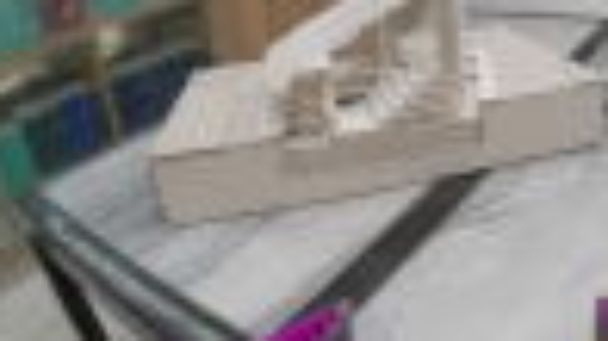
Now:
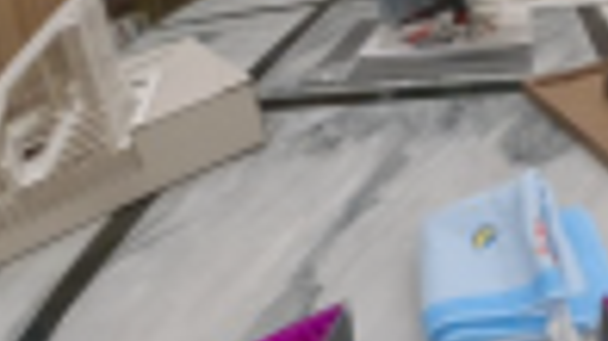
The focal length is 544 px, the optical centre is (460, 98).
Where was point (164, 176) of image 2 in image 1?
[501, 155]
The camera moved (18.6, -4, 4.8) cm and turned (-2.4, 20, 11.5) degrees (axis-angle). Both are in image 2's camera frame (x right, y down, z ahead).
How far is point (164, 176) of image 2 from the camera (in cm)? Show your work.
In image 1: (501, 155)
Lens distortion: too large to triangulate
Depth: about 57.5 cm
